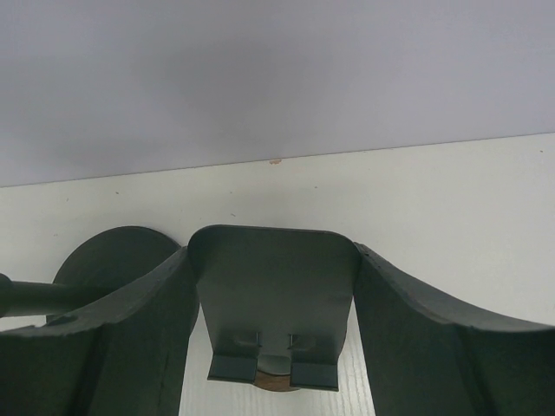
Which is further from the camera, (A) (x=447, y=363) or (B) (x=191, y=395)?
(B) (x=191, y=395)

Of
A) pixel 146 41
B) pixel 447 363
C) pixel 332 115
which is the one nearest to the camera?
pixel 447 363

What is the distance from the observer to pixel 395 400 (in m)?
0.093

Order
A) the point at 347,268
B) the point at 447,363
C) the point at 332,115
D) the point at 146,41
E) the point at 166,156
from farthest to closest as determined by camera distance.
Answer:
the point at 166,156, the point at 332,115, the point at 146,41, the point at 347,268, the point at 447,363

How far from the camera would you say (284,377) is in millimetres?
226

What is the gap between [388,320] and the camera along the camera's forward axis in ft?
0.317

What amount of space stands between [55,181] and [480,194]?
1.144 feet

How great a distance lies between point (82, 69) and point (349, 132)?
17.3 centimetres

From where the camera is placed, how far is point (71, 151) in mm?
244

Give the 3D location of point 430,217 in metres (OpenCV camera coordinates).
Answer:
(0.117, 0.003, 0.260)

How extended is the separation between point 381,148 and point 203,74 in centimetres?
16.0

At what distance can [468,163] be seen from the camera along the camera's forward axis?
270 mm

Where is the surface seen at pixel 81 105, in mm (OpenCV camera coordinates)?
(-116, -64, 198)

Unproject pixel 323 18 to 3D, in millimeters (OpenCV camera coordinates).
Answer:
(20, -89, 153)

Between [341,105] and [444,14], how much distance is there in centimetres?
7.6

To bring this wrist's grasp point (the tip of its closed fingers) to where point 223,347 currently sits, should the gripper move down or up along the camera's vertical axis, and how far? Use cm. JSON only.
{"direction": "down", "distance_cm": 5.1}

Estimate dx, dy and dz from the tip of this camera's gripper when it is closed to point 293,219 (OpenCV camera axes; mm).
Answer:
(13, -12, 116)

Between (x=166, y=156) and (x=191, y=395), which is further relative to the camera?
(x=166, y=156)

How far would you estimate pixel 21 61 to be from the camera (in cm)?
16.3

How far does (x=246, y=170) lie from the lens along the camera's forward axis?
11.03 inches

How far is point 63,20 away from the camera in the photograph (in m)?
0.144

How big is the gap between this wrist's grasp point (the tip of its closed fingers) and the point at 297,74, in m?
0.103

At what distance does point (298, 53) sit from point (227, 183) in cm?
13.1

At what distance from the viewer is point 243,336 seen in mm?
166

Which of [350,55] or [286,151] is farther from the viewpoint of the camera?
[286,151]

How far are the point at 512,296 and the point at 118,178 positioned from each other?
319mm

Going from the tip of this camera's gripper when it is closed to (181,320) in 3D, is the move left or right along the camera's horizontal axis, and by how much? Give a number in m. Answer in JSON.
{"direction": "left", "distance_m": 0.032}
